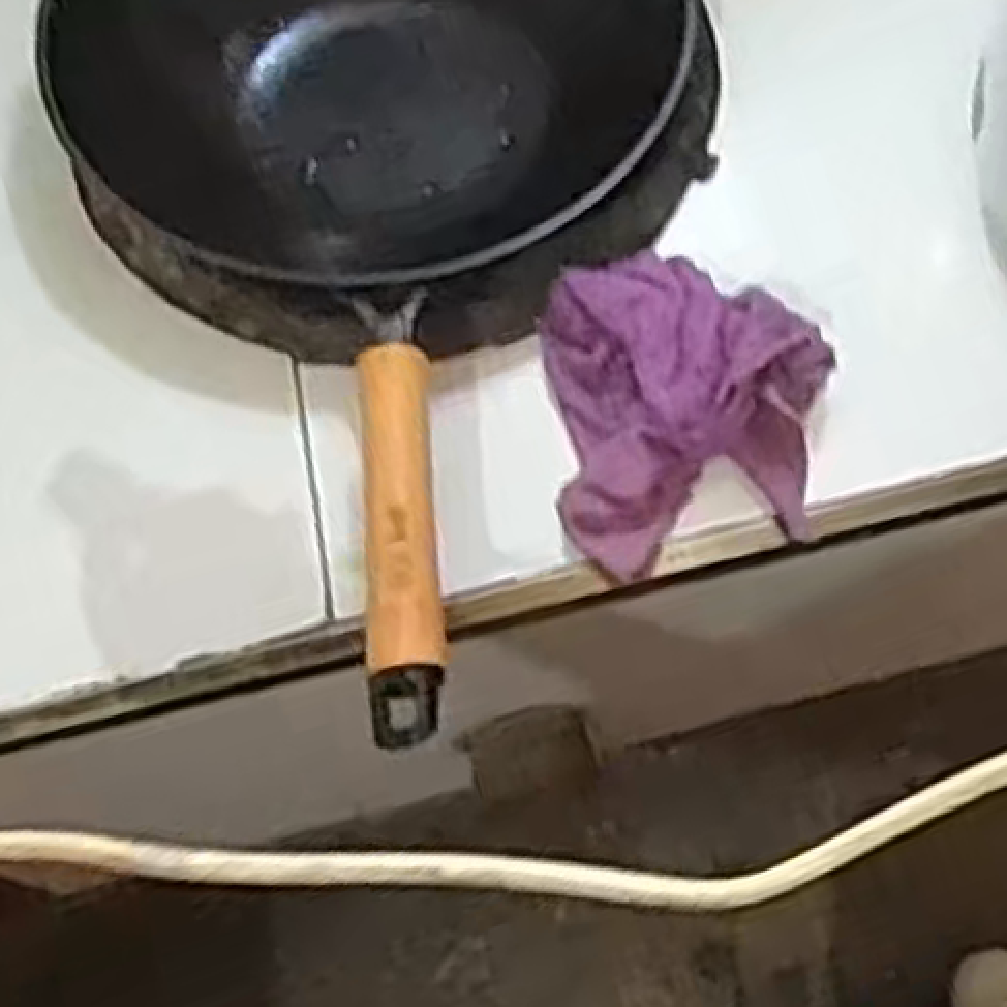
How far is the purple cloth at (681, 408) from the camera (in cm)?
66.1
